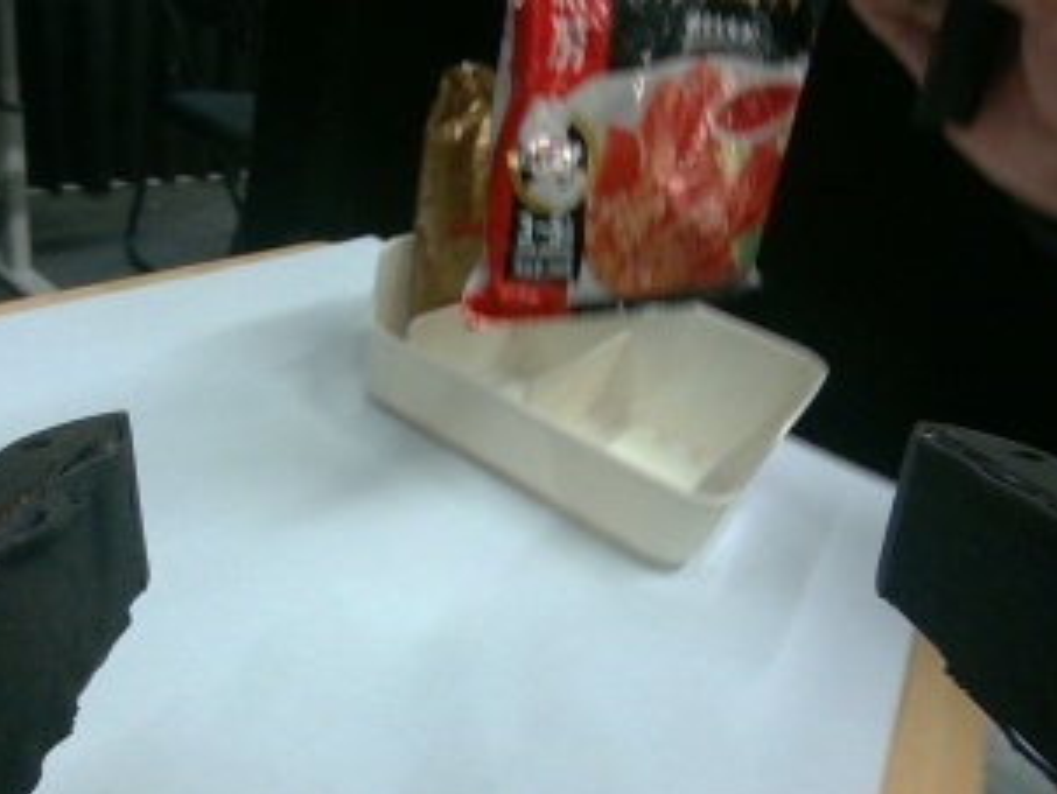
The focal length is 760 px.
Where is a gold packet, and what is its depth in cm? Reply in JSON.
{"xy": [453, 173], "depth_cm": 42.4}
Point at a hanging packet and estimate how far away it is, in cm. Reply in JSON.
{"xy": [645, 159], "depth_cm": 31.1}
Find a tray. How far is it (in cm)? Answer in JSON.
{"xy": [540, 473], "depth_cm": 40.1}
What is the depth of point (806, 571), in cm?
41.5
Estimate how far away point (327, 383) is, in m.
0.47
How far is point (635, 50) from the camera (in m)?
0.29
